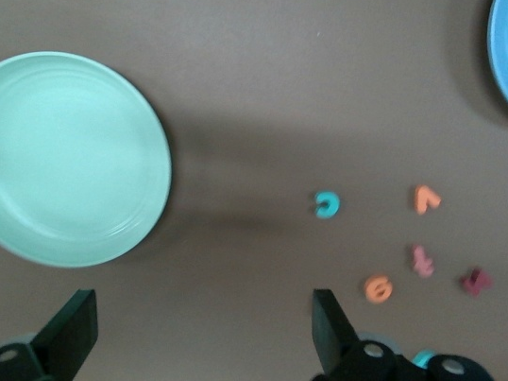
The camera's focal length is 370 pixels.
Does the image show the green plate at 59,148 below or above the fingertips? In the image, the green plate at 59,148 is above the fingertips.
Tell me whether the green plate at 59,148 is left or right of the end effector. Pretty sure it's left.
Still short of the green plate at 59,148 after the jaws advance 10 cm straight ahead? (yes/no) Yes.
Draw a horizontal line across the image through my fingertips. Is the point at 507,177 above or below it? In the image, the point at 507,177 is above the fingertips.
